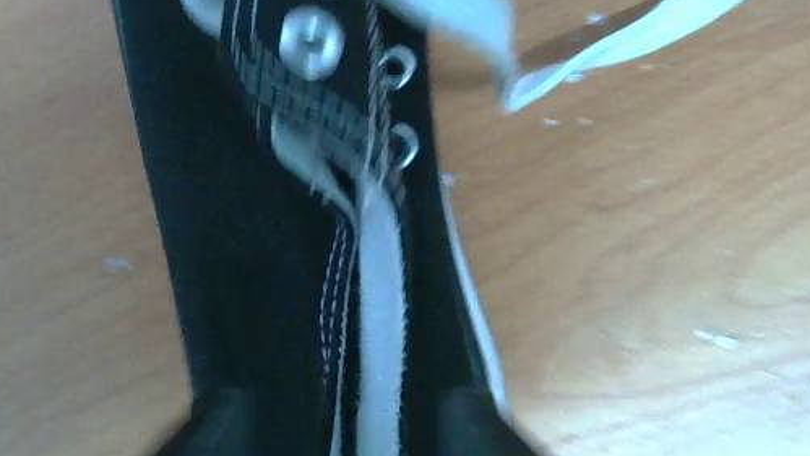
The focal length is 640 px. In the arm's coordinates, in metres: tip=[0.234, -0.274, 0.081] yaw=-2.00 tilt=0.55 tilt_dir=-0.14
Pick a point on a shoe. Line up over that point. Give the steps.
Shoe: pixel (346, 445)
Where the gripper would land: (359, 412)
Gap right in the image ≈ -0.002 m
Gap up in the image ≈ -0.005 m
Image right, in the arm's axes = (cos(yaw), sin(yaw)) = (cos(-2.00), sin(-2.00)) = (-0.416, -0.909)
Image up, in the arm's axes = (-sin(yaw), cos(yaw)) = (0.909, -0.416)
Move = gap right × image right + gap up × image up = -0.002 × (-0.416, -0.909) + (-0.005) × (0.909, -0.416) = (-0.004, 0.004) m
Target = tip + move = (0.234, -0.274) + (-0.004, 0.004) = (0.230, -0.270) m
Length of the move = √((-0.004)² + 0.004²) = 0.006 m
Lined up already (within 0.02 m)? 0.006 < 0.02, so yes
